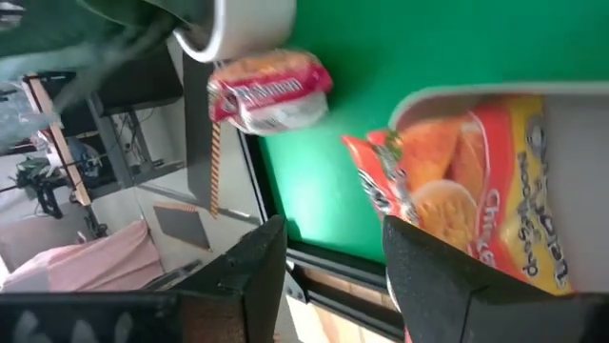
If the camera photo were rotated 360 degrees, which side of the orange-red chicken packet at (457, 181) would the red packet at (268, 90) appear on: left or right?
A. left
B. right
A
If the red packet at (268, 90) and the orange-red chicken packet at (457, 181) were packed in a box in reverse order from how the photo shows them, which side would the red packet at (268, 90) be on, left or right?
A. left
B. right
B
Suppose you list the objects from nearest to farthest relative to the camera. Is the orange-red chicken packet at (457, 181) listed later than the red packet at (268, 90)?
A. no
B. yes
A
